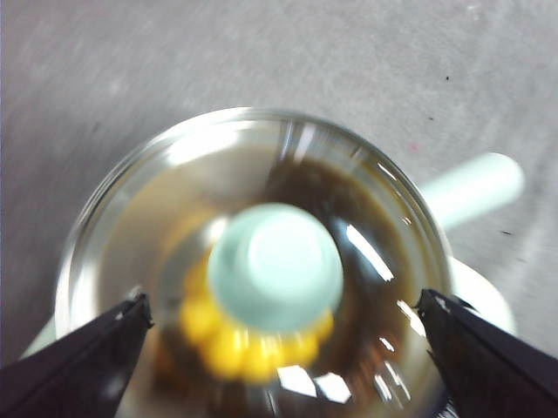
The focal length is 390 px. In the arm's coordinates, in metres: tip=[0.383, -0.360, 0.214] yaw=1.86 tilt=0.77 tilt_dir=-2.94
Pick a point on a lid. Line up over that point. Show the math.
Lid: pixel (254, 262)
Spot straight below the gripper: (287, 307)
Offset right in the image ≈ -0.011 m
Offset up in the image ≈ 0.013 m
Image right, in the arm's axes = (cos(yaw), sin(yaw)) = (cos(1.86), sin(1.86)) = (-0.285, 0.958)
Image up, in the arm's axes = (-sin(yaw), cos(yaw)) = (-0.958, -0.285)
Move = offset right * image right + offset up * image up = -0.011 * (-0.285, 0.958) + 0.013 * (-0.958, -0.285) = (-0.009, -0.014) m
Target = tip + move = (0.383, -0.360) + (-0.009, -0.014) = (0.374, -0.374) m
Length of the move = sqrt((-0.009)^2 + (-0.014)^2) = 0.017 m
Lined up to begin with (within 0.02 m)? 0.017 < 0.02, so yes
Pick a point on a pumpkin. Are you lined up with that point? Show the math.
Pumpkin: pixel (236, 340)
Spot straight below the gripper: (287, 307)
Offset right in the image ≈ -0.017 m
Offset up in the image ≈ -0.007 m
Image right, in the arm's axes = (cos(yaw), sin(yaw)) = (cos(1.86), sin(1.86)) = (-0.285, 0.958)
Image up, in the arm's axes = (-sin(yaw), cos(yaw)) = (-0.958, -0.285)
Move = offset right * image right + offset up * image up = -0.017 * (-0.285, 0.958) + (-0.007) * (-0.958, -0.285) = (0.012, -0.014) m
Target = tip + move = (0.383, -0.360) + (0.012, -0.014) = (0.395, -0.374) m
Length of the move = sqrt(0.012^2 + (-0.014)^2) = 0.018 m
Lined up (within 0.02 m)? 0.018 < 0.02, so yes
